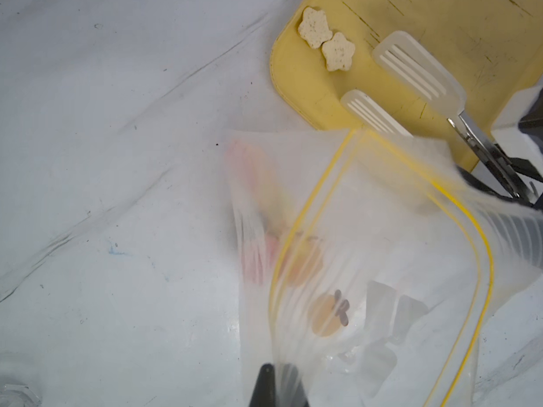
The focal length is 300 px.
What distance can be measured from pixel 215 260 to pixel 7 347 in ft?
0.634

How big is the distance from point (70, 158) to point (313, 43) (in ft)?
0.738

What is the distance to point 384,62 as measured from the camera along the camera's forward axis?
0.267 metres

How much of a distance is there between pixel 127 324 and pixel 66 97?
19.0 centimetres

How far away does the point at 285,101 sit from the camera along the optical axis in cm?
26.4

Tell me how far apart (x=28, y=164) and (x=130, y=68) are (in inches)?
4.38

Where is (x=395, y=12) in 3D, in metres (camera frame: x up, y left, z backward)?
(0.162, -0.112, -0.271)

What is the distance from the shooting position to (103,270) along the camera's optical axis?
26.1cm

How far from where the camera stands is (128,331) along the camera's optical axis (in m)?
0.272

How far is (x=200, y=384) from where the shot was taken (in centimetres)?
28.9

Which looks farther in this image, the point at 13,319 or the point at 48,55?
the point at 13,319

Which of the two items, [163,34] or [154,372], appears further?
[154,372]

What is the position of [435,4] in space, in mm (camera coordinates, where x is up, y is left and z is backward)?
(172, -152, -276)

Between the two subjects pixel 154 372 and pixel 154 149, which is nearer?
pixel 154 149

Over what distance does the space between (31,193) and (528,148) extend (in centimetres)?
35.6

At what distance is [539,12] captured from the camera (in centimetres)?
29.3

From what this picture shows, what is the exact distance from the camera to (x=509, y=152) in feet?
0.609

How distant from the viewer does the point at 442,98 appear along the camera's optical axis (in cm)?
25.6

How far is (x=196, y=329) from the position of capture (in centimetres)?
28.1

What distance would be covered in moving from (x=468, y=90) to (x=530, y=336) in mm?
280

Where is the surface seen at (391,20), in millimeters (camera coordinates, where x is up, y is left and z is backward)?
(155, -109, -272)
